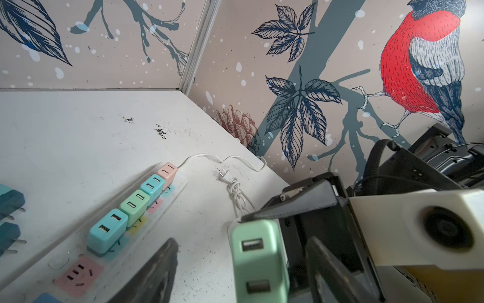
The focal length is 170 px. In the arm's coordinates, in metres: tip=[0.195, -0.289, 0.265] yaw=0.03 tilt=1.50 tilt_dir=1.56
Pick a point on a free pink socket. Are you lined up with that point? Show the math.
Free pink socket: at (76, 280)
Spot straight below the gripper: (239, 246)
Gap right in the image ≈ -0.107 m
Gap up in the image ≈ 0.048 m (measured in the arm's xy plane; from this camera angle, the point appears below the landing spot)
Image right, in the arm's axes = (cos(yaw), sin(yaw)) = (cos(0.03), sin(0.03)) = (1.000, 0.030)
Image up, in the arm's axes = (-sin(yaw), cos(yaw)) = (-0.030, 1.000)
Move = gap right * image right + gap up * image up = -0.107 * (1.000, 0.030) + 0.048 * (-0.030, 1.000) = (-0.108, 0.045) m
Target = tip + move = (0.195, -0.289) + (-0.108, 0.045) = (0.087, -0.244) m
Distance to move = sqrt((-0.108)^2 + 0.045^2) = 0.117 m
Lined up (within 0.02 m)? 0.117 >= 0.02, so no
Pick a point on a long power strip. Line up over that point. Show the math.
Long power strip: at (39, 285)
Spot straight below the gripper: (239, 246)
Gap right in the image ≈ -0.137 m
Gap up in the image ≈ 0.037 m (measured in the arm's xy plane; from this camera angle, the point appears below the landing spot)
Image right, in the arm's axes = (cos(yaw), sin(yaw)) = (cos(0.03), sin(0.03)) = (1.000, 0.030)
Image up, in the arm's axes = (-sin(yaw), cos(yaw)) = (-0.030, 1.000)
Move = gap right * image right + gap up * image up = -0.137 * (1.000, 0.030) + 0.037 * (-0.030, 1.000) = (-0.138, 0.033) m
Target = tip + move = (0.195, -0.289) + (-0.138, 0.033) = (0.057, -0.256) m
Distance to move = sqrt((-0.138)^2 + 0.033^2) = 0.142 m
Lined up already (within 0.02 m)? 0.142 >= 0.02, so no
